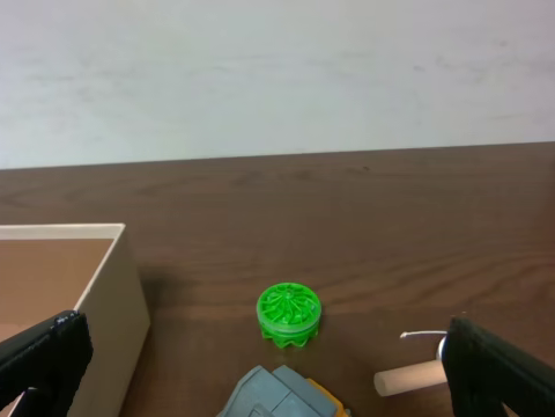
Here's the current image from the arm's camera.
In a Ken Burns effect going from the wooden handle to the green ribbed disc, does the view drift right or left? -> left
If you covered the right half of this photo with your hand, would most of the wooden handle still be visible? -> no
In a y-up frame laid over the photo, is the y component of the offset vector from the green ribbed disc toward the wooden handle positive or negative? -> negative
